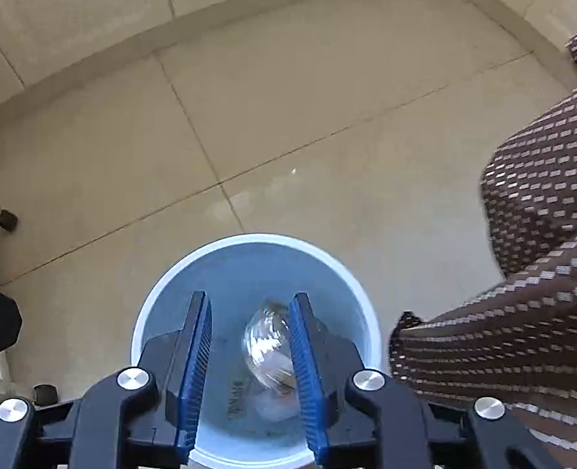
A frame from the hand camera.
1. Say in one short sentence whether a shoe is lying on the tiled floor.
No, there is no shoe on the tiled floor.
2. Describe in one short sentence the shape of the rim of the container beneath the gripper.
The rim is round.
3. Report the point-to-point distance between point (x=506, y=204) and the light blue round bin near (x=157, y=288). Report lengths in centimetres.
Around 33.8 cm, point to point.
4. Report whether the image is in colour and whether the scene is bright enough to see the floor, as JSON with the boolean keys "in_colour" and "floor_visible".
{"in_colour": true, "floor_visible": true}
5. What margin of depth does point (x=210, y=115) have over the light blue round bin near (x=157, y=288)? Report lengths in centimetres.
Around 44.0 cm deeper.
